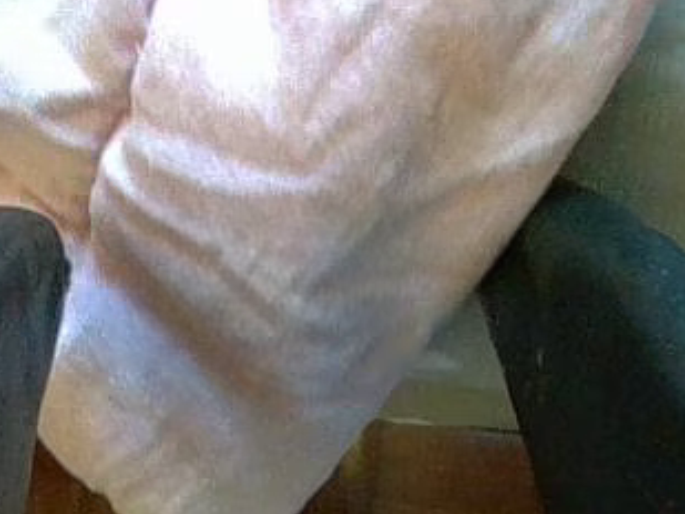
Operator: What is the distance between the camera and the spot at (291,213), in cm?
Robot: 8.8 cm
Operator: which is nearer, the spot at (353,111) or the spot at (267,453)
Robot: the spot at (353,111)
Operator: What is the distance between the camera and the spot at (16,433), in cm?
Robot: 7.6 cm
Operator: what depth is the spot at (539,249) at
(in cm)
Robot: 8.6 cm
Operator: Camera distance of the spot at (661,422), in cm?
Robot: 6.7 cm
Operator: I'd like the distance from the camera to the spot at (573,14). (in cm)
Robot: 8.0 cm
